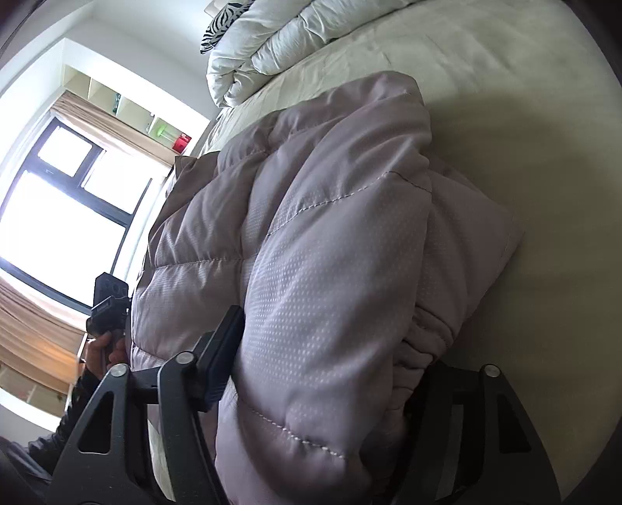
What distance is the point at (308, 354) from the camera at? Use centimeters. 6.5 centimeters
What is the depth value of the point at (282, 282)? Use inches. 3.3 inches
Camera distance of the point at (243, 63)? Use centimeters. 58.3 centimeters
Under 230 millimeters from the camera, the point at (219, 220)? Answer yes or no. yes
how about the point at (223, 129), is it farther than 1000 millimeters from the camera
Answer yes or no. no
